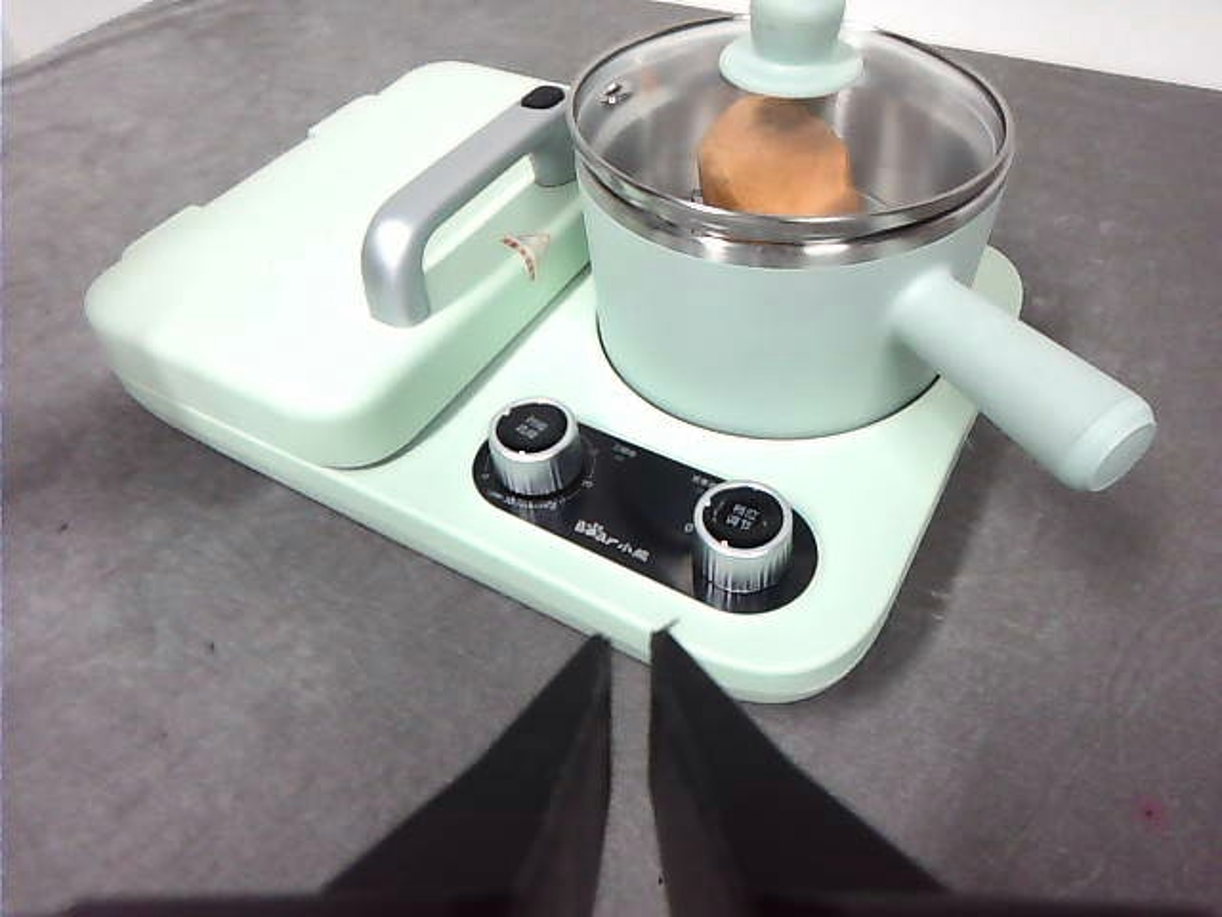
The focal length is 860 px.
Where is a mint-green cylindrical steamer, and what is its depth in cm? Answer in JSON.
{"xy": [753, 323], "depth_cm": 28.9}
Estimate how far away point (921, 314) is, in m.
0.28
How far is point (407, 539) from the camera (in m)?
0.33
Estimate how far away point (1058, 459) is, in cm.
24.8
